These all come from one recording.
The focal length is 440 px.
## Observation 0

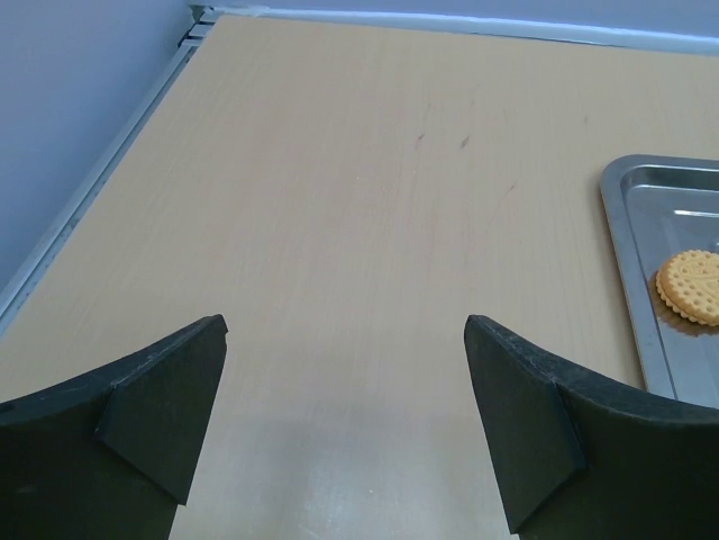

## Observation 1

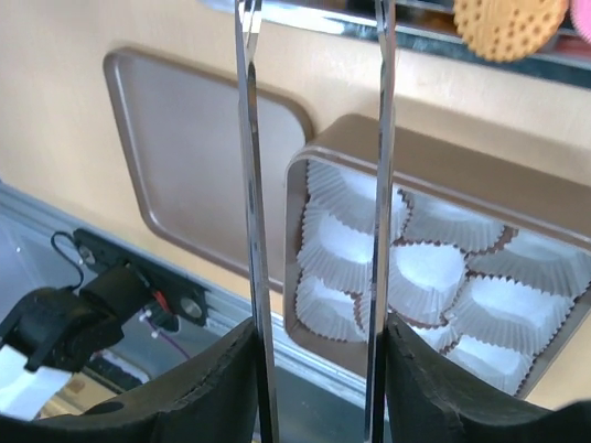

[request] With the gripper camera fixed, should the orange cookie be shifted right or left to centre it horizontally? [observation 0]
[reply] left
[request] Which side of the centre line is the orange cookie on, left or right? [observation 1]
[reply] right
